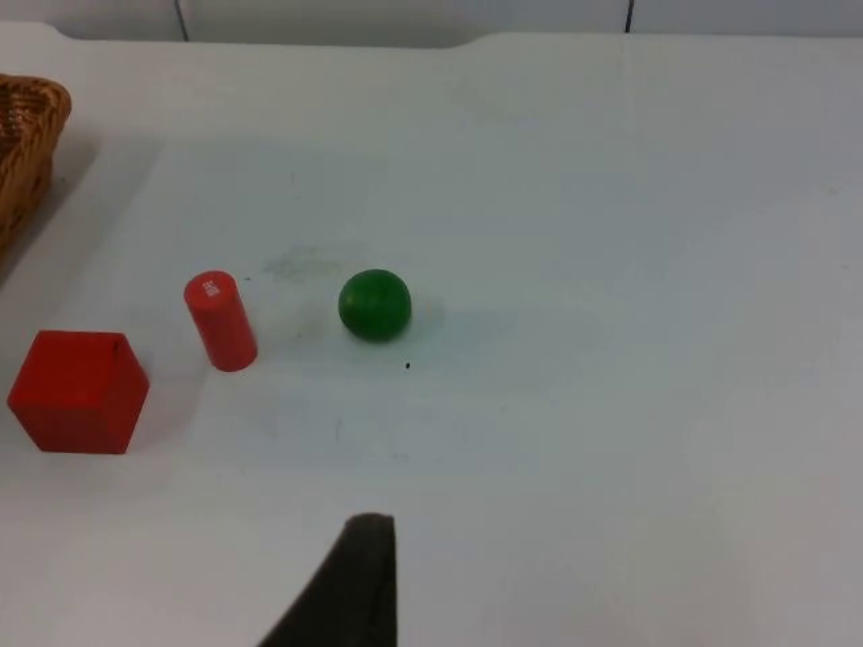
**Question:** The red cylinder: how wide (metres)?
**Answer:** Approximately 0.027 metres

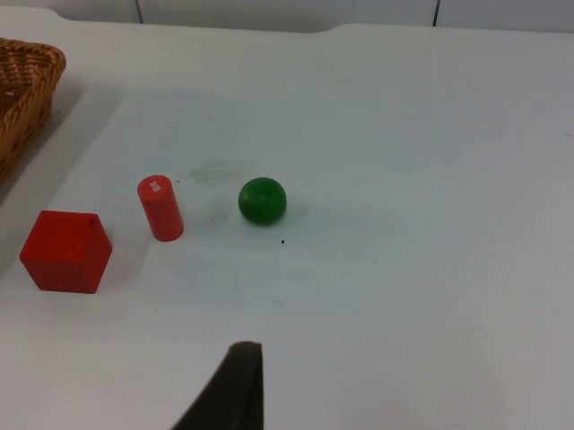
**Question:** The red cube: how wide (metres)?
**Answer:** Approximately 0.072 metres

